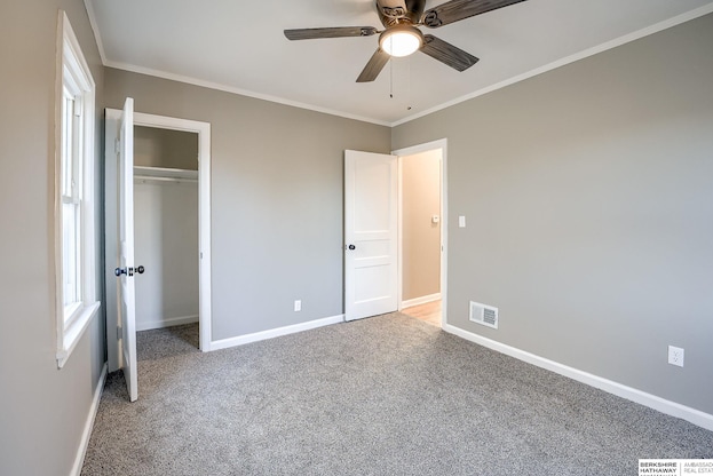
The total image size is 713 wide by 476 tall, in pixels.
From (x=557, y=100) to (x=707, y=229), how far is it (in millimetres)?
1331

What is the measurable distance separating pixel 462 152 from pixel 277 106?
1968 millimetres

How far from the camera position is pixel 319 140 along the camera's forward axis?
12.4 ft

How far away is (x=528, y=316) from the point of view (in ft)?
9.63

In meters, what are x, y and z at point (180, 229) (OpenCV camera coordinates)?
(-2.06, -0.10, 3.91)

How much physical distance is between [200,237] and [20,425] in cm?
218

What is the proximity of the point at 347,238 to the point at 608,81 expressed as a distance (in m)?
2.68

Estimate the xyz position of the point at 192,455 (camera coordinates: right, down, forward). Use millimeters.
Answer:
(-859, 1143, 1764)

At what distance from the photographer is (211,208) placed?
310cm

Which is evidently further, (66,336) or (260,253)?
(260,253)

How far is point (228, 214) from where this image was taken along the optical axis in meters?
3.20

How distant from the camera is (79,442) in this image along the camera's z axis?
1695 millimetres

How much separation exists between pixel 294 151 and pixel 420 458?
9.63 ft

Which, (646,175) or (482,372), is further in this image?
(482,372)

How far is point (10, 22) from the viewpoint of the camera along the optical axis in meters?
0.97

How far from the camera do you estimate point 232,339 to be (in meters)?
3.25

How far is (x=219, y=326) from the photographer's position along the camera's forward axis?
125 inches

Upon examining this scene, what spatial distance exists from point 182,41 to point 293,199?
1.67m

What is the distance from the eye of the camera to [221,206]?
3.16 metres

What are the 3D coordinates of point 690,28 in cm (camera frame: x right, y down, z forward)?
(202, -127, 203)

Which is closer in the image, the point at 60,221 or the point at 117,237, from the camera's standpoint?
the point at 60,221

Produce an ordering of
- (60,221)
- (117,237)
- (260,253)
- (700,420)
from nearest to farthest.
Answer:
(60,221), (700,420), (117,237), (260,253)

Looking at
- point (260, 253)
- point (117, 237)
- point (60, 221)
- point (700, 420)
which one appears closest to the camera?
point (60, 221)
